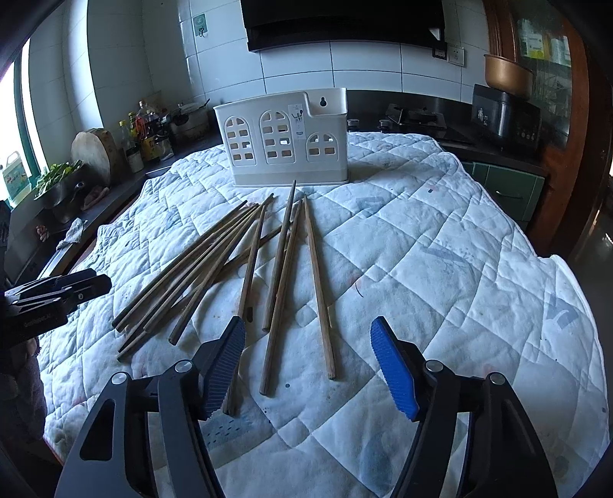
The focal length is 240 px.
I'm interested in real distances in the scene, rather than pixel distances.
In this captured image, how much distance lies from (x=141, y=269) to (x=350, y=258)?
0.254 meters

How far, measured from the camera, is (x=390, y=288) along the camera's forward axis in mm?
191

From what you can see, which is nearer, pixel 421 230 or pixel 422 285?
pixel 422 285

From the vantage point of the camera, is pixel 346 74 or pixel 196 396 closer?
pixel 196 396

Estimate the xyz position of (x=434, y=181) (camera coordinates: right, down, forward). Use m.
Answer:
(0.208, -0.128, 0.324)

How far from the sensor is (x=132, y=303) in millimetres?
197

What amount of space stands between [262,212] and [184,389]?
24.4cm

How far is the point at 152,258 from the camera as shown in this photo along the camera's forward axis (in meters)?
0.261

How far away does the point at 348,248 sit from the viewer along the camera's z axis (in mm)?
234

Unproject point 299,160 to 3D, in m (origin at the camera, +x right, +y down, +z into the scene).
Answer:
(-0.009, -0.146, 0.321)

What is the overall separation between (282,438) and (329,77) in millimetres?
1220

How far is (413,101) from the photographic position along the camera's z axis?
84.6cm

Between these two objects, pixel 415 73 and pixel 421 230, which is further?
pixel 415 73

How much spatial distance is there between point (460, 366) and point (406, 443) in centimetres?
6.7

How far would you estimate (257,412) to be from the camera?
128mm

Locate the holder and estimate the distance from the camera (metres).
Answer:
(286, 140), 0.302 metres

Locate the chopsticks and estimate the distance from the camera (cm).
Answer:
(278, 263), 21.9 cm

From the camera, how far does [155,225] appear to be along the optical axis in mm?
322

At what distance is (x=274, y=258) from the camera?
23.4cm
